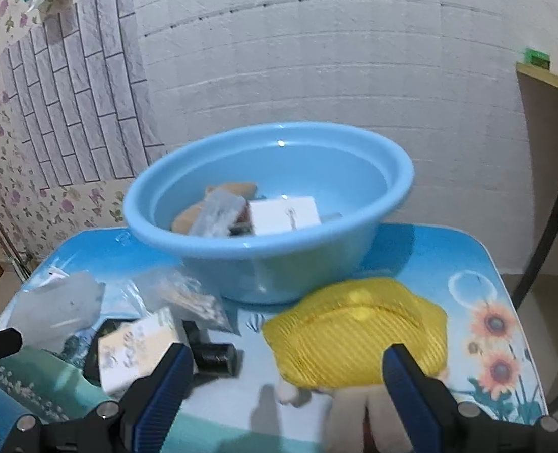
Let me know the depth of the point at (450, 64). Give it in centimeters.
53.9 cm
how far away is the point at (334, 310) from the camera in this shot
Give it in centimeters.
16.7 cm
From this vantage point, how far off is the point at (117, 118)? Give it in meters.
0.755 m
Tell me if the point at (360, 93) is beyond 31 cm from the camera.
yes
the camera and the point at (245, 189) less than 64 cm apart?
yes
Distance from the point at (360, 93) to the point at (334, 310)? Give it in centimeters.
60.1 cm
